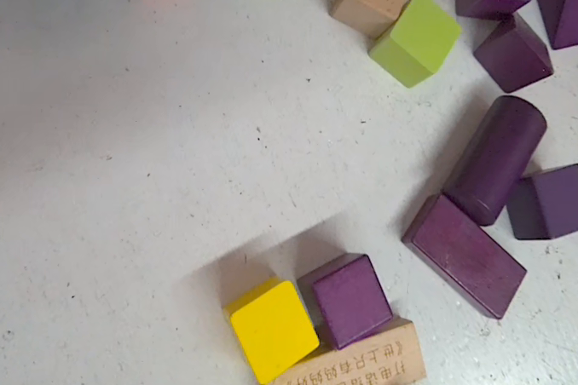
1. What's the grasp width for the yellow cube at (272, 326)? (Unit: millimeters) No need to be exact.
30 mm
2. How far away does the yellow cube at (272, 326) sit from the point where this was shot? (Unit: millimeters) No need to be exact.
235 mm
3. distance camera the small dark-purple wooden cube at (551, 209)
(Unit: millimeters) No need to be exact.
279 mm
